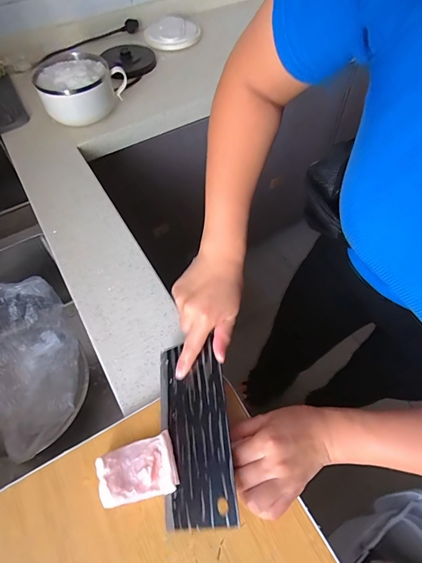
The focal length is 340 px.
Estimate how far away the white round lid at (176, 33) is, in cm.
91.7
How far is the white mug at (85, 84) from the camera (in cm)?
70.5
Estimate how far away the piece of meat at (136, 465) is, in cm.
35.5
